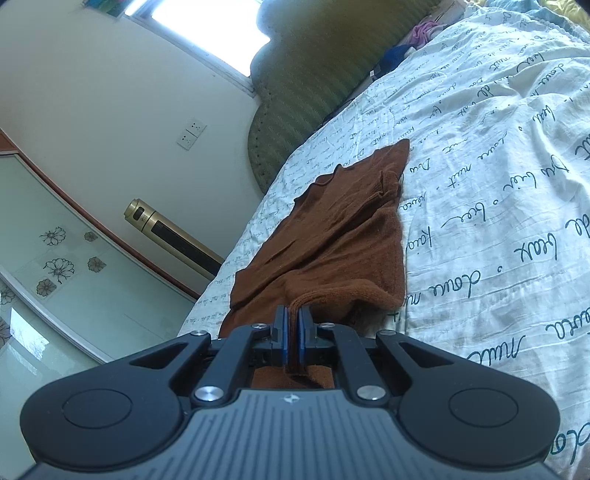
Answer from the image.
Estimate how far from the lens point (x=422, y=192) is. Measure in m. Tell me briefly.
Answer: Around 0.30 m.
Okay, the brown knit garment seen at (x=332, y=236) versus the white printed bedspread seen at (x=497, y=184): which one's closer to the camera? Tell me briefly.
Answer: the white printed bedspread
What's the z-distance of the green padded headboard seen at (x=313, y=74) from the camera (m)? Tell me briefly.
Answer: Depth: 1.30 m.
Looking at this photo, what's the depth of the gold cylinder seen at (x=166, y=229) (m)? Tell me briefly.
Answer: Roughly 1.24 m from the viewpoint.
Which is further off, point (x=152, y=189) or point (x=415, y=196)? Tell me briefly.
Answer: The more distant is point (x=152, y=189).
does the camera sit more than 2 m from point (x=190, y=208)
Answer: No.
